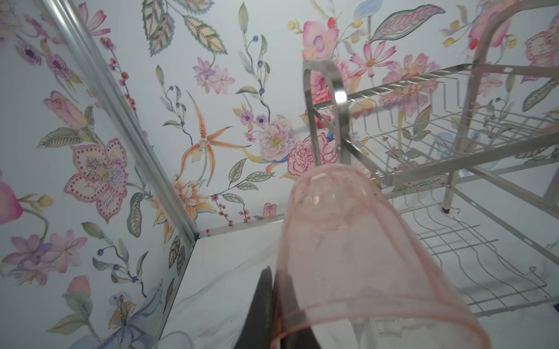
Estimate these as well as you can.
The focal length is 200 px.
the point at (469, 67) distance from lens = 364 mm.
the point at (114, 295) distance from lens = 401 mm.
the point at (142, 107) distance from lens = 493 mm.
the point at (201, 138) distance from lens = 541 mm.
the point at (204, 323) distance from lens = 419 mm.
